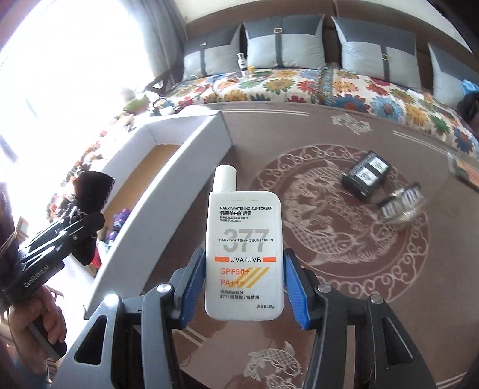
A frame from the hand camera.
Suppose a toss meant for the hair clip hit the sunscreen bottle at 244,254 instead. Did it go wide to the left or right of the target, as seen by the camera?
Left.
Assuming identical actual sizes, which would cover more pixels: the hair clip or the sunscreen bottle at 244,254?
The sunscreen bottle.
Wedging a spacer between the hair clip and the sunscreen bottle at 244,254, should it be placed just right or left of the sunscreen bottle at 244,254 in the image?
Right.
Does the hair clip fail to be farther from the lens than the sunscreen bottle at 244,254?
No.
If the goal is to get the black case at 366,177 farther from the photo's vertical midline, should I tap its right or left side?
Left.
